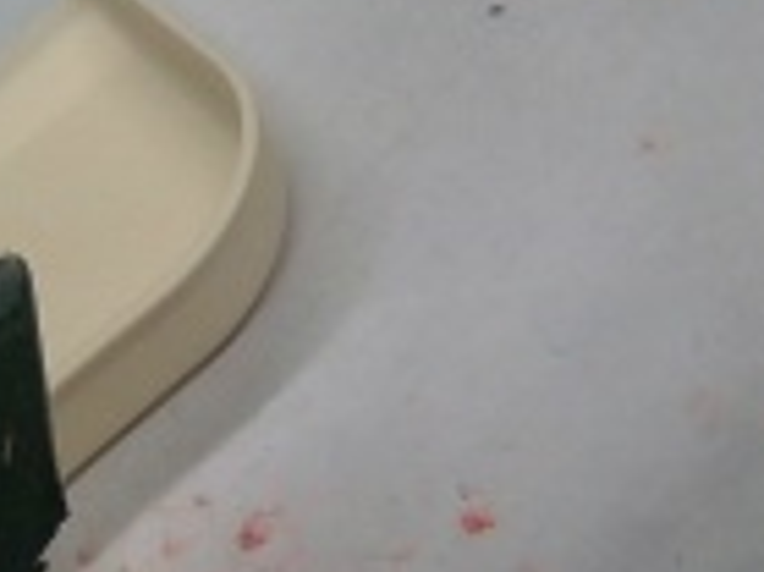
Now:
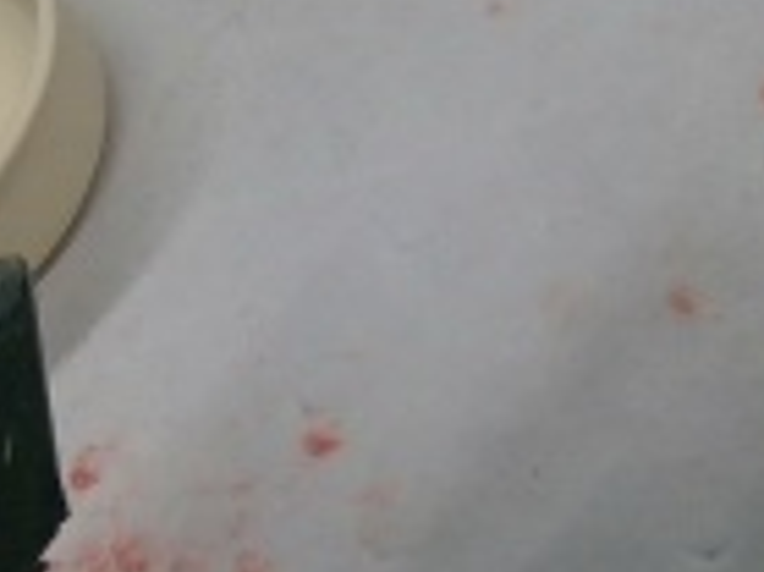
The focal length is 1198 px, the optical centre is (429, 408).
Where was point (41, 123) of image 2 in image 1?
[239, 219]
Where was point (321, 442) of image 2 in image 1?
[476, 521]
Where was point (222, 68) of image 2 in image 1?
[393, 182]
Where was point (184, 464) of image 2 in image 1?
[346, 532]
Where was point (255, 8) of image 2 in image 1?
[425, 131]
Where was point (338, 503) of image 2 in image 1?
out of view
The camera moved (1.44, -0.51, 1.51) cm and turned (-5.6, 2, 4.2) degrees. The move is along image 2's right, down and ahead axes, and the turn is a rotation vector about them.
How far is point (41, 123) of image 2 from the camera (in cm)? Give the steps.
In image 1: (239, 219)
Lens distortion: small
Without the rotation = (239, 219) rotated by (5.6, -2, -4.2) degrees = (174, 112)
Shift in x = 174 - 41 = 133 px
Pixels from centre = 174 - 429 = -255 px
Depth = (focal length * move right - pixels from centre * move ahead) / shift = (1198 * 1.44 - (-255) * 1.51) / 133 = (1725.12 - (-385.05)) / 133 = 2110.17 / 133 = 15.9 cm
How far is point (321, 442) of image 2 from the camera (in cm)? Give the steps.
In image 1: (476, 521)
Lens distortion: small
Without the rotation = (476, 521) rotated by (5.6, -2, -4.2) degrees = (438, 401)
Shift in x = 438 - 321 = 117 px
Pixels from centre = 438 - 429 = 9 px
Depth = (focal length * move right - pixels from centre * move ahead) / shift = (1198 * 1.44 - 9 * 1.51) / 117 = (1725.12 - 13.59) / 117 = 1711.53 / 117 = 14.6 cm
